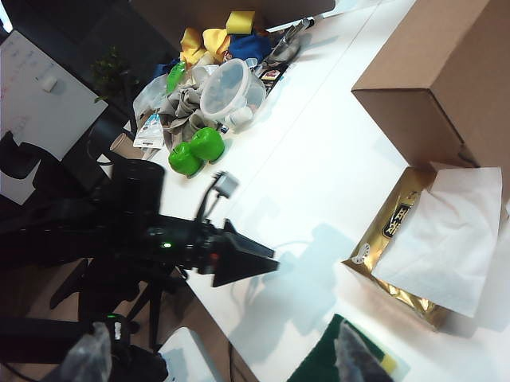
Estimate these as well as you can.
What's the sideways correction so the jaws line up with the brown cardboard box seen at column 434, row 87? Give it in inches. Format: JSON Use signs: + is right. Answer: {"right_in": 5.4}
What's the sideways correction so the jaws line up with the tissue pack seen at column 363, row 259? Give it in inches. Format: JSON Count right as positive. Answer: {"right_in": 4.3}
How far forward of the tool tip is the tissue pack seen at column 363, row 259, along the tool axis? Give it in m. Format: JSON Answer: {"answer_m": 0.215}
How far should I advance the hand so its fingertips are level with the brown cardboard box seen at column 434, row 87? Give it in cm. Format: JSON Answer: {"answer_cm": 21.9}
